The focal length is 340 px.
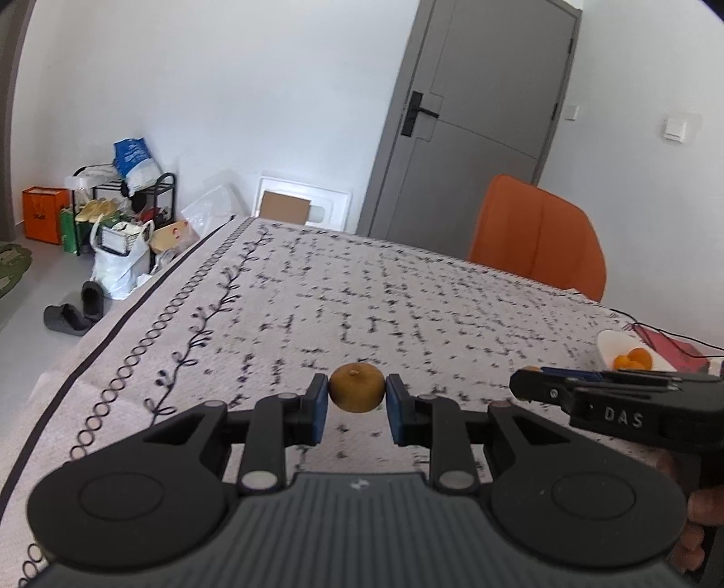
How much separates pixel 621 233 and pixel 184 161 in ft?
6.706

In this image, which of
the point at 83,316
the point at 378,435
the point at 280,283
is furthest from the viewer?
the point at 83,316

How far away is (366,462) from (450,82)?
1.699m

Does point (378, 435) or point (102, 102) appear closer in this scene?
point (378, 435)

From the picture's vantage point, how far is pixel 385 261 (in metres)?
0.428

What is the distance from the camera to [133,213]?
144.8 centimetres

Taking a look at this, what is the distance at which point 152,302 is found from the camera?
23.8 centimetres

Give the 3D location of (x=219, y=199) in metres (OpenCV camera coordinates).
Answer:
(-0.647, -0.476, 1.416)

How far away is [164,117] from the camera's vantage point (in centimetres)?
135.7

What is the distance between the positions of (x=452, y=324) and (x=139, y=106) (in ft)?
6.342

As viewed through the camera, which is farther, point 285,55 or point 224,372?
point 285,55

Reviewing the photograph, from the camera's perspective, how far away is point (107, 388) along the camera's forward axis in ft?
0.512

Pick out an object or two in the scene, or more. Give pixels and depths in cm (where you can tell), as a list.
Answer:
- black cable [658,329]
- plate [607,344]: 32.1 cm
- orange chair [539,235]: 79.6 cm
- small round brownish-orange fruit [356,390]: 13.8 cm
- patterned tablecloth [362,294]: 33.6 cm

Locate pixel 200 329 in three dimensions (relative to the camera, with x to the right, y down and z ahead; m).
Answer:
(-0.116, 0.020, 0.227)

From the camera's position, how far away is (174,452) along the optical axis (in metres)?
0.062

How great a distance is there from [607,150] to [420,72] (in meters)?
0.937

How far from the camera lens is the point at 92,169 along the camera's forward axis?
1258 millimetres

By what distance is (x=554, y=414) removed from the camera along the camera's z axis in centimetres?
24.2
